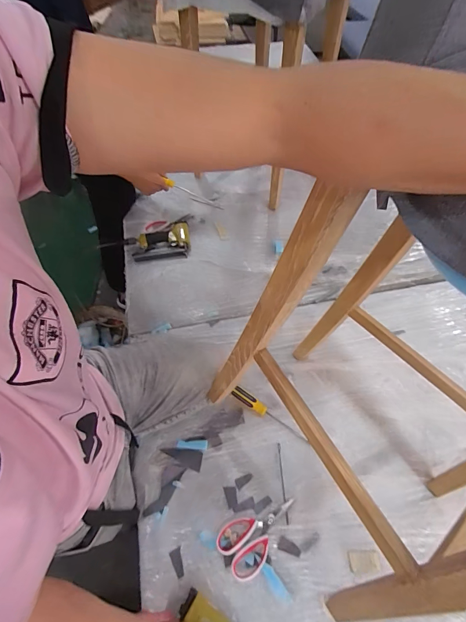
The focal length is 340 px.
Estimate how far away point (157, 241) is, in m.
1.101
